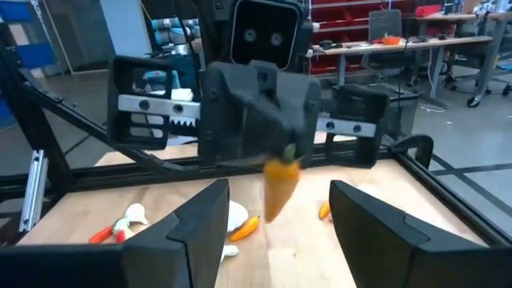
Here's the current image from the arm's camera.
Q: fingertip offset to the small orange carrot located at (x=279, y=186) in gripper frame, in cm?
0.2 left; 0.2 up; 0.0 back
